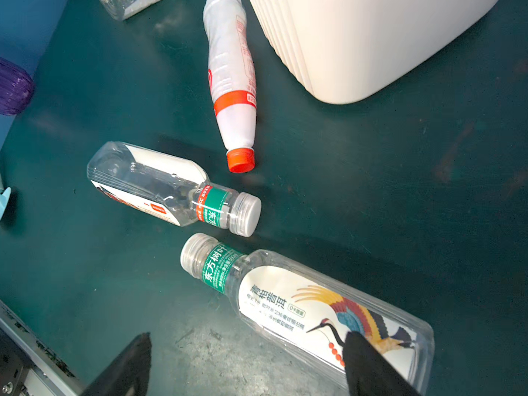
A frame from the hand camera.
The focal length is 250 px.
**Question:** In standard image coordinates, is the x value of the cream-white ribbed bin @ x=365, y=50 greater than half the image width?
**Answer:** yes

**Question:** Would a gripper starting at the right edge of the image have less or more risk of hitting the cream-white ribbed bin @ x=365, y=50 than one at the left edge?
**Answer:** more

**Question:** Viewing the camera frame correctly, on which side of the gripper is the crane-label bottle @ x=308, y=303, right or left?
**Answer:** right

